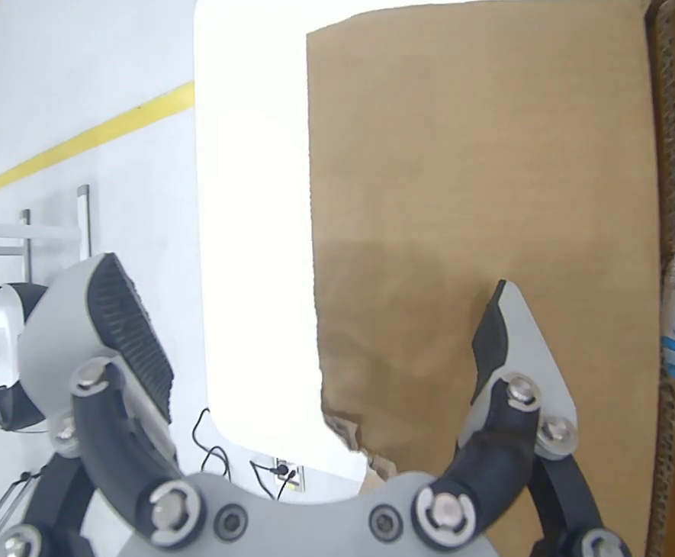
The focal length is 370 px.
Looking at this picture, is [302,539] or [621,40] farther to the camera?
[621,40]

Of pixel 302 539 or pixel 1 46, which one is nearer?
pixel 302 539

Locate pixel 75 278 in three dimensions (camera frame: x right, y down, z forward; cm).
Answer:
(-6.5, 0.0, 8.5)

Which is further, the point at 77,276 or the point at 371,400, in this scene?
the point at 371,400

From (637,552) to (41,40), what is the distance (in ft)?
9.130

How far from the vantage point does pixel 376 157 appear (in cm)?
13.2

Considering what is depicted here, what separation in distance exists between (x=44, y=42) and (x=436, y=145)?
2.626 meters

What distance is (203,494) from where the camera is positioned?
0.199ft

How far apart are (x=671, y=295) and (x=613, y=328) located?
0.427 ft

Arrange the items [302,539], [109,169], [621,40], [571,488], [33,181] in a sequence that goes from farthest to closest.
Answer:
1. [33,181]
2. [109,169]
3. [621,40]
4. [571,488]
5. [302,539]

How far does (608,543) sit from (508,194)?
0.326ft

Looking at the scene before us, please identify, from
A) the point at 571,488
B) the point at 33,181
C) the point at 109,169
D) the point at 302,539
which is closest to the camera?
the point at 302,539

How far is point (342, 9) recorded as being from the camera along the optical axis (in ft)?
0.944

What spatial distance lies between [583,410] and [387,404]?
0.070 metres

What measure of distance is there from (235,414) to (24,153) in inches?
95.37

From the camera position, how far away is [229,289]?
0.383 meters

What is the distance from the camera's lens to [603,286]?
0.128 metres

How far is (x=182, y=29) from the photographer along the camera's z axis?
1.271m

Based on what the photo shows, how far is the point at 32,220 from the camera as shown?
1.877m

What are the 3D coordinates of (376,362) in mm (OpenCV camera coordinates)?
(15, 32, 140)

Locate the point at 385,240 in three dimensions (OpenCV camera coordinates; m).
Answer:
(0.017, -0.014, 0.133)

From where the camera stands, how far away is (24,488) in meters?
1.980

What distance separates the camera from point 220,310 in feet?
1.289
